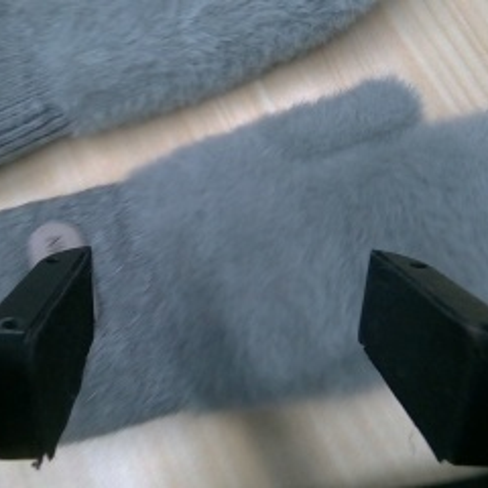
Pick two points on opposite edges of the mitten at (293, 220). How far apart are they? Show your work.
Actual span ≈ 10.1 cm
Opposite edges: (269, 119), (336, 392)
Span in the image = √((336 − 269)² + (392 − 119)²) = 281 px
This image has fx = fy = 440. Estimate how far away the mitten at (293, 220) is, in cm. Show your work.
Distance from the camera = focal length × actual span / span in the image = 440 × 10.1 / 281 = 15.8 cm
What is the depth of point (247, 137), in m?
0.163
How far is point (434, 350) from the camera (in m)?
0.075
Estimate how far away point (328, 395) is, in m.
0.156
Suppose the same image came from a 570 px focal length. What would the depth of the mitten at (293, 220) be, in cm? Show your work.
Distance from the camera = focal length × actual span / span in the image = 570 × 10.1 / 281 = 20.5 cm
